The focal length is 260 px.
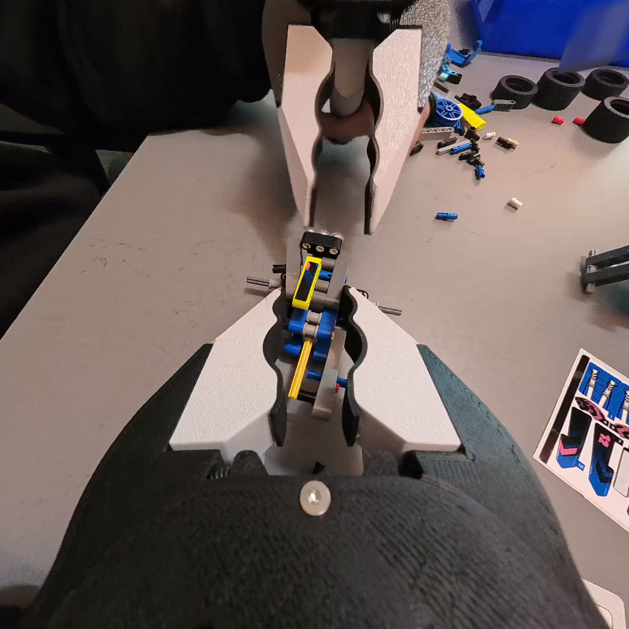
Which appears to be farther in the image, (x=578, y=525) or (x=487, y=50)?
(x=487, y=50)

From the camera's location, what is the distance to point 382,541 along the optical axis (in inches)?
1.74

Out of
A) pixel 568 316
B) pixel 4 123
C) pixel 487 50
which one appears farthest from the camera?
pixel 487 50

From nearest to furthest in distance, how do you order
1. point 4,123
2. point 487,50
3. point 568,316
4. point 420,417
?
point 420,417 < point 568,316 < point 4,123 < point 487,50

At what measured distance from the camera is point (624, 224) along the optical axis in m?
0.227

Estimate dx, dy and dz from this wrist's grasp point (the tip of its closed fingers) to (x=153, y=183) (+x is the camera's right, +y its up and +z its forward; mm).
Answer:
(-140, 99, 76)

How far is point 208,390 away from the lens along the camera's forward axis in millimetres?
75

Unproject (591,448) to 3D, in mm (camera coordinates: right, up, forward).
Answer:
(156, -76, 149)

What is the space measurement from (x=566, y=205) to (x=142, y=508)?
344mm

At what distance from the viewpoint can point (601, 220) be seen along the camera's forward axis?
0.748 feet

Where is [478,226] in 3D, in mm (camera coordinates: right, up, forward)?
(138, 73, 221)

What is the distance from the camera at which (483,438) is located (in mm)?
64

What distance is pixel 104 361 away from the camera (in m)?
0.161

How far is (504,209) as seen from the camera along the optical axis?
230 mm

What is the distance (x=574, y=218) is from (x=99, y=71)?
421mm

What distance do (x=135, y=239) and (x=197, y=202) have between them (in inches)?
2.22

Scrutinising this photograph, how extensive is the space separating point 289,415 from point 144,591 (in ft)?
0.374

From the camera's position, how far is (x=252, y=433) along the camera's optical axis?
68 mm

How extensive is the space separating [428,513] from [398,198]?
0.776ft

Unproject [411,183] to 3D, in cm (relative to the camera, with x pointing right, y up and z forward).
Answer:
(8.9, 12.0, 24.1)

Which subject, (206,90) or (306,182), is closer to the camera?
(306,182)

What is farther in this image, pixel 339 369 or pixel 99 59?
pixel 99 59

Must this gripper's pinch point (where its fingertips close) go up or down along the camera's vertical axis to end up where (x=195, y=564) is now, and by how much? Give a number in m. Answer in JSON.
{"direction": "down", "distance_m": 0.054}

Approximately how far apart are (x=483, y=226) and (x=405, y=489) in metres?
0.236

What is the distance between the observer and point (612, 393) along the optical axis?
16.3cm

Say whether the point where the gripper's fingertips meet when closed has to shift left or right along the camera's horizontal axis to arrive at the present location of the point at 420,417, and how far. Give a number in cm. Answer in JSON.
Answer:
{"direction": "right", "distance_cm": 2.7}

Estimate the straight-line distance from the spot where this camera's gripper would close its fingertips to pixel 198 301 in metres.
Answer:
0.085
